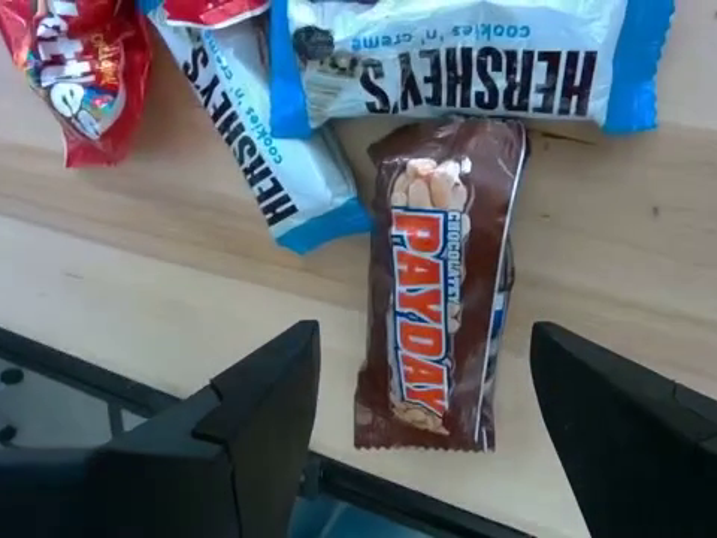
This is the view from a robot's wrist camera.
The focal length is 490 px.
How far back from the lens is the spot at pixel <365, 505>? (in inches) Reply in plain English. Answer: Seen from the camera, the spot at pixel <365, 505> lies at a depth of 8 in.
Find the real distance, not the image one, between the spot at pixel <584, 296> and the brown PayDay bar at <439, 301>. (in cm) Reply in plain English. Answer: The distance of the spot at pixel <584, 296> from the brown PayDay bar at <439, 301> is about 4 cm.
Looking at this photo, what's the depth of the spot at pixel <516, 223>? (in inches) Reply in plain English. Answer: The spot at pixel <516, 223> sits 5 in from the camera.
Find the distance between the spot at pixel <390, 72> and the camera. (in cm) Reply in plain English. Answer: The distance between the lens and the spot at pixel <390, 72> is 11 cm.
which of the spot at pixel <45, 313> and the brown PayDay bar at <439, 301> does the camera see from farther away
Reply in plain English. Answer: Looking at the spot at pixel <45, 313> and the brown PayDay bar at <439, 301>, the one further back is the spot at pixel <45, 313>.
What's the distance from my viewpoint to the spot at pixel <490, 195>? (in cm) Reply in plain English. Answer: In this image, the depth of the spot at pixel <490, 195> is roughly 11 cm.
